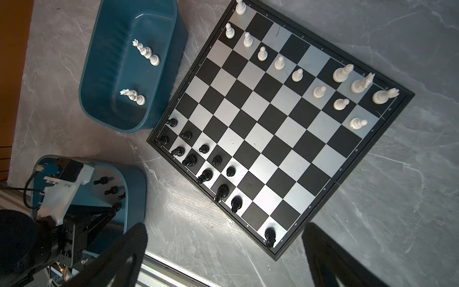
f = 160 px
Operator: Measure the gap from the fingertips to the board at x=260, y=124. Measure in cm.
Robot: about 20.7 cm
